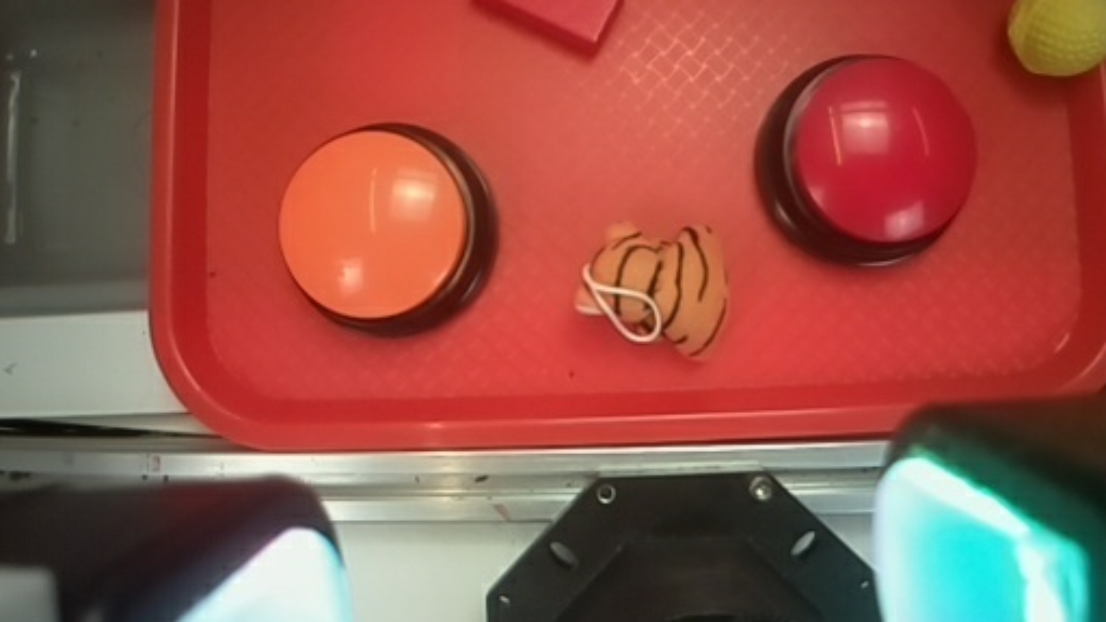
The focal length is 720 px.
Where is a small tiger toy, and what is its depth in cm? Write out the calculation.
Pixel: (655, 286)
Opposite edges: (641, 339), (672, 233)
Size in pixels = sqrt((672 - 641)^2 + (339 - 233)^2) = 110 px
Real size ≈ 4.2 cm
Depth = focal length * real size / size in pixels = 720 * 4.2 / 110 = 27.5 cm
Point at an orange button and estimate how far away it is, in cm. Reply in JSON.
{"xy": [381, 227], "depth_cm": 26.5}
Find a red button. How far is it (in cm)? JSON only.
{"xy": [867, 158], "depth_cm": 26.7}
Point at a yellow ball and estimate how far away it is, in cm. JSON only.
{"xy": [1063, 26], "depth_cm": 27.5}
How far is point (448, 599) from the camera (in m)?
0.290
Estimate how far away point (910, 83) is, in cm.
27.0
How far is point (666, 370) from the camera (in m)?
0.293
